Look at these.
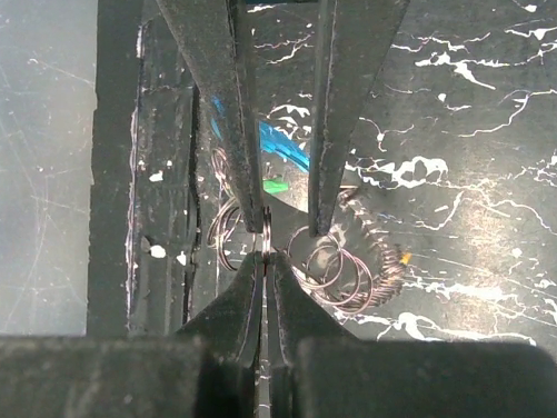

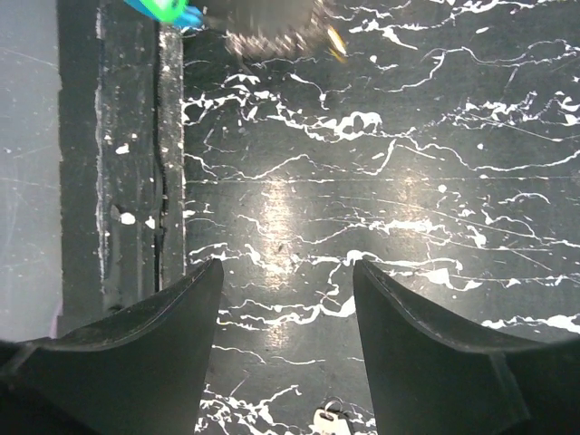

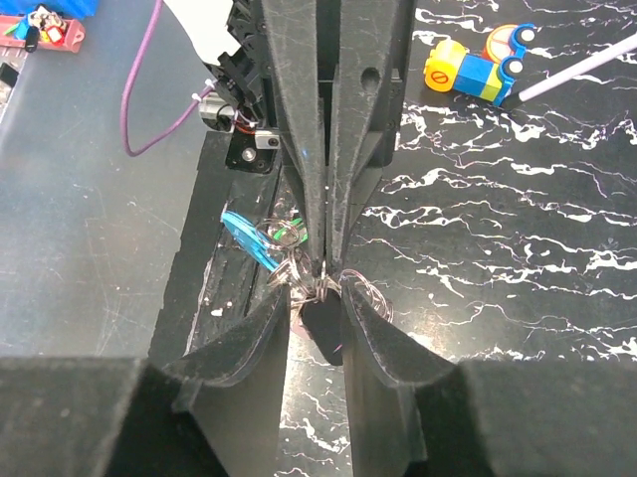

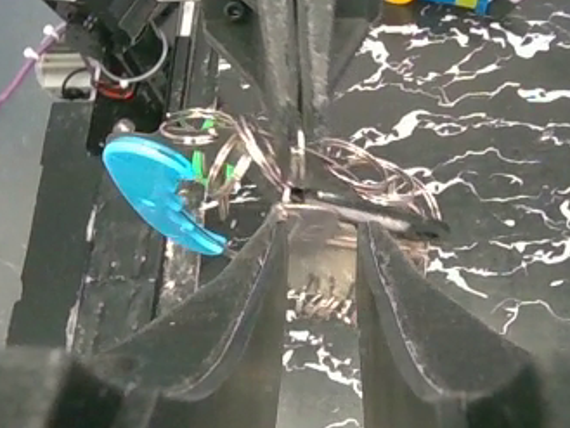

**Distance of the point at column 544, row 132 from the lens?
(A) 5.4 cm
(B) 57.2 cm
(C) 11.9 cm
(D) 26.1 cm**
(B)

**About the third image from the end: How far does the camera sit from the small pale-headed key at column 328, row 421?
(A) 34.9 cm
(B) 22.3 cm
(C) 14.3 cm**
(A)

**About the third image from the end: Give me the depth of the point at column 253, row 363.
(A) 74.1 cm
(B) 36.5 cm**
(B)

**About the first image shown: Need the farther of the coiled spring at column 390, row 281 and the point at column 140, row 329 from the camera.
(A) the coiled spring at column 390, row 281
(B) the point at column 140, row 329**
(B)

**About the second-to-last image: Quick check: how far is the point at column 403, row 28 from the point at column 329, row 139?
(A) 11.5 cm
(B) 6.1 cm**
(B)

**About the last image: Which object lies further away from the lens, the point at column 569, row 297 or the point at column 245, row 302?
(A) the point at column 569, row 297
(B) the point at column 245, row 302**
(A)

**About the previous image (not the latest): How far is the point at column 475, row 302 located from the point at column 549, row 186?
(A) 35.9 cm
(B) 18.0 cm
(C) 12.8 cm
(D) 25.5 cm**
(B)

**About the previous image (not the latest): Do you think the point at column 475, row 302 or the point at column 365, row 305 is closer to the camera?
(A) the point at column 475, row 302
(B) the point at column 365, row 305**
(B)

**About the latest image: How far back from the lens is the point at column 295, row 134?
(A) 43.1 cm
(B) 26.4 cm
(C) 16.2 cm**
(C)

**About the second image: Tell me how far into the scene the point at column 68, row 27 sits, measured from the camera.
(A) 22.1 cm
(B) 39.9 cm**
(B)

